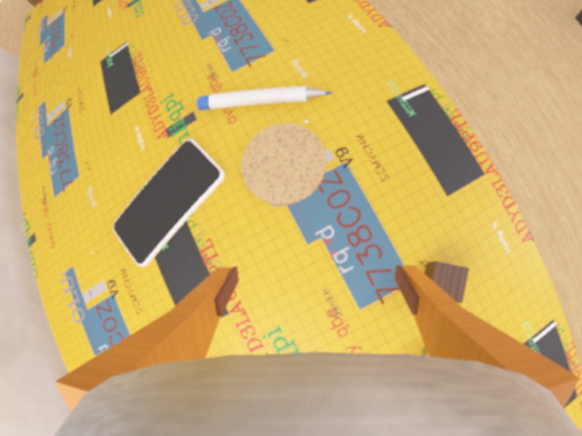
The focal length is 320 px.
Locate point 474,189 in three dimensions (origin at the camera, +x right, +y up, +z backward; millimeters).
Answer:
(188, 31, -289)

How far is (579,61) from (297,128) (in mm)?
1908

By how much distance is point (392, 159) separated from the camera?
30.7 centimetres

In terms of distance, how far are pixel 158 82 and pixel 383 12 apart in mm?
1363

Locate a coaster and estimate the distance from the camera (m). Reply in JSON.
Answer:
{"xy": [283, 163], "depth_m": 0.319}

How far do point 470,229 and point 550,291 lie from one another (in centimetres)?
12.3

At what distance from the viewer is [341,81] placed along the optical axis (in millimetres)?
329

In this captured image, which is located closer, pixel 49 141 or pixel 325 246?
pixel 325 246

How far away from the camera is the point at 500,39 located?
46.13 inches

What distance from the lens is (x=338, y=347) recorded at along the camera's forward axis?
28.6 centimetres

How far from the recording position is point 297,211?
12.32 inches

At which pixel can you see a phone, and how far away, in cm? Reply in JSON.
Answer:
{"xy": [167, 201], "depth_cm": 32.8}

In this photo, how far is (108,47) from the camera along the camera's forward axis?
1.316 ft

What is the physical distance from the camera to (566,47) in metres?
1.110

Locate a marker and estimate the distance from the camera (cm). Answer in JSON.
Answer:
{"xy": [259, 97], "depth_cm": 32.4}

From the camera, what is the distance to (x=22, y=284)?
428 millimetres

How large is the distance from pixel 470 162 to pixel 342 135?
0.455ft

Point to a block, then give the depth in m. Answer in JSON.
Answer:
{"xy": [449, 277], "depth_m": 0.250}

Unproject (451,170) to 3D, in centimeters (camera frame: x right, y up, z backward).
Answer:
(16.4, 5.0, -29.6)
